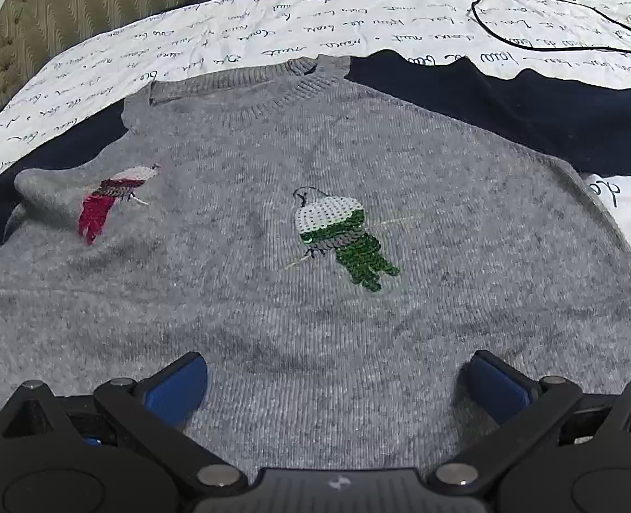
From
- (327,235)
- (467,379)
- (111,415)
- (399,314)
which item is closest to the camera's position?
(111,415)

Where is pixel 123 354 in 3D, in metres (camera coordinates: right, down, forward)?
(-0.086, 0.043, 0.163)

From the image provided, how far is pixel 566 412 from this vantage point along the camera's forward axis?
0.073 m

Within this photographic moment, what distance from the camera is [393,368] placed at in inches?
5.69

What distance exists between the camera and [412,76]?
0.986 ft

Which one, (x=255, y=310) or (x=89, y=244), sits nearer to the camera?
(x=255, y=310)

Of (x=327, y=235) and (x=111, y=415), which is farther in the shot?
(x=327, y=235)

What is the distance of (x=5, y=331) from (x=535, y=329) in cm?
26.6

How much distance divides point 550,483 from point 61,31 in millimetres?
1016

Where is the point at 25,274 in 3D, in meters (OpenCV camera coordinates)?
(-0.177, 0.010, 0.202)

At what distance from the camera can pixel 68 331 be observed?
0.568ft

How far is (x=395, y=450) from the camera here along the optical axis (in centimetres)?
12.3

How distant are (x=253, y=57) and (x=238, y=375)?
34.5 centimetres

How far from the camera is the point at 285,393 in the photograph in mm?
143

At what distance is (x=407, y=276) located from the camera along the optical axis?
17.3 centimetres

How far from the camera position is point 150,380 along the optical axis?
106mm

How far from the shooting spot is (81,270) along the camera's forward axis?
0.649ft

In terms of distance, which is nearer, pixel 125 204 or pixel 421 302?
pixel 421 302

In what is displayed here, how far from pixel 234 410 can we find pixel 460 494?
0.341ft

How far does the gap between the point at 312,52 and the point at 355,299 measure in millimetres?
308

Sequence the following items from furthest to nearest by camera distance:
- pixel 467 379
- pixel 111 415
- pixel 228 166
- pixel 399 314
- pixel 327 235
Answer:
pixel 228 166
pixel 327 235
pixel 399 314
pixel 467 379
pixel 111 415

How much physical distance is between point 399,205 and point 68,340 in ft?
0.595

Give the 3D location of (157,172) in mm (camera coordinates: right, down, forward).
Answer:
(-102, -53, 243)
